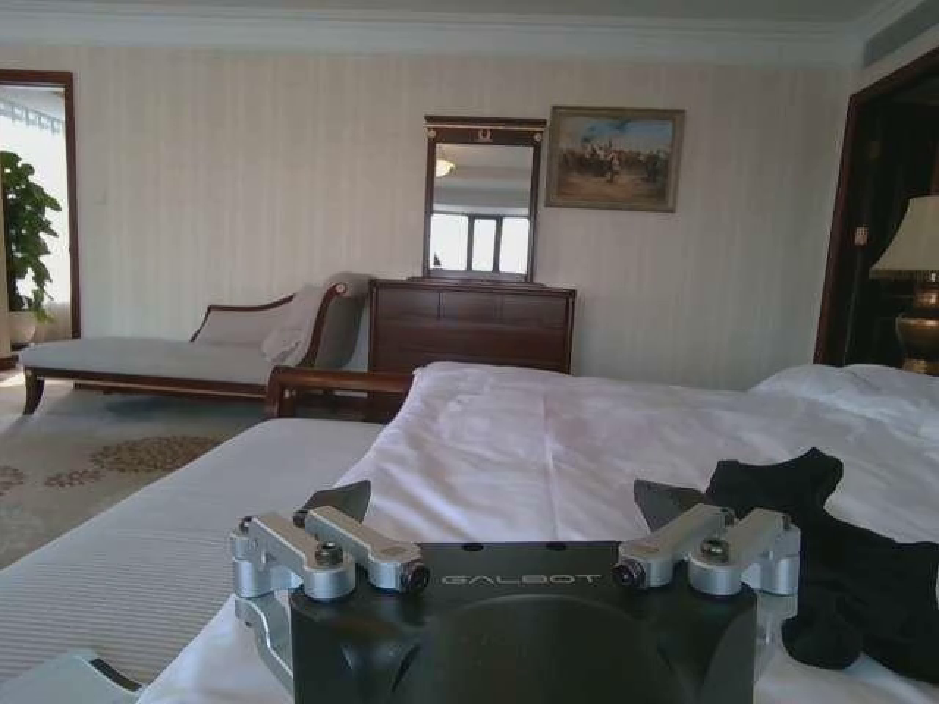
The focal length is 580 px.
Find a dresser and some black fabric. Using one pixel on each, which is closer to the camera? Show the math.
Dresser: pixel (429, 321), depth ≈ 323.6 cm
Black fabric: pixel (888, 571), depth ≈ 51.0 cm
Depths: 51.0 < 323.6
Closer: black fabric
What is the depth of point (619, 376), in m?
3.682
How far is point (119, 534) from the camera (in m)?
0.929
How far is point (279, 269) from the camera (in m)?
3.745
